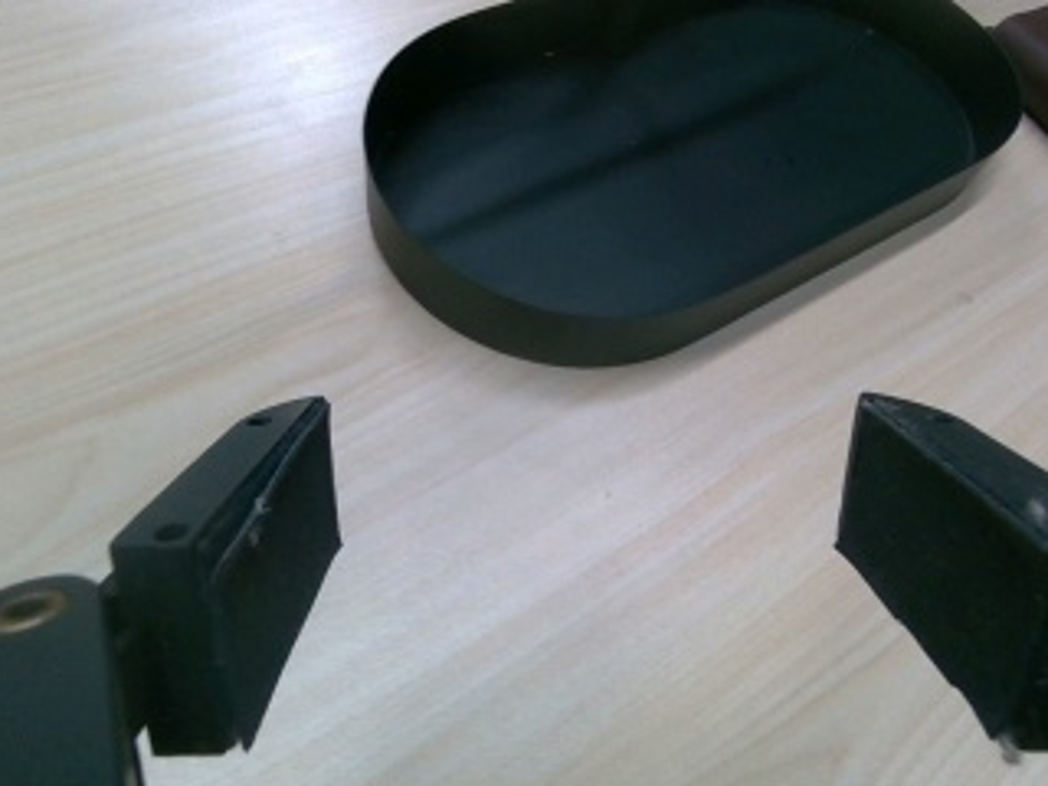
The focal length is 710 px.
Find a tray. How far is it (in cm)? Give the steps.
Pixel: (643, 155)
Opposite edges: (368, 183), (964, 183)
Size in the image = 964 - 368 = 596 px
Actual size ≈ 23.1 cm
Depth = focal length × actual size / size in the image = 710 × 23.1 / 596 = 27.5 cm
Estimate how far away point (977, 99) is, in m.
0.325
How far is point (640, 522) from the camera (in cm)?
21.2
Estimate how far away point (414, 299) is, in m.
0.240
